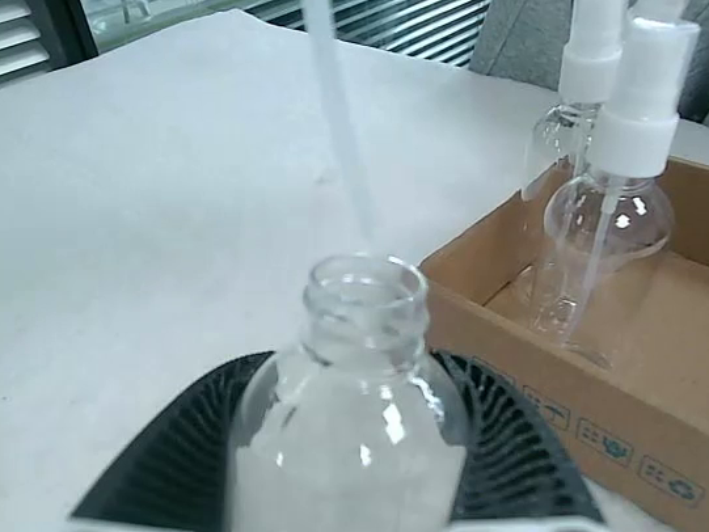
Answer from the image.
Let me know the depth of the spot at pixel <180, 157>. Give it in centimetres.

44.9 centimetres

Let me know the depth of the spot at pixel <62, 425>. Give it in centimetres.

26.1 centimetres

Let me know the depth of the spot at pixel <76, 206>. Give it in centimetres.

40.5 centimetres

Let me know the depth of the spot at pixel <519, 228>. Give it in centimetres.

28.4 centimetres

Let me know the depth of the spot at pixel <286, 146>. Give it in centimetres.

45.3 centimetres

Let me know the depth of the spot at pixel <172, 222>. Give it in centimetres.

38.2 centimetres

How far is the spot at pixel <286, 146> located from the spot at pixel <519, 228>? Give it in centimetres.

22.6 centimetres

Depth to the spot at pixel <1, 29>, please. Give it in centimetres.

63.5 centimetres

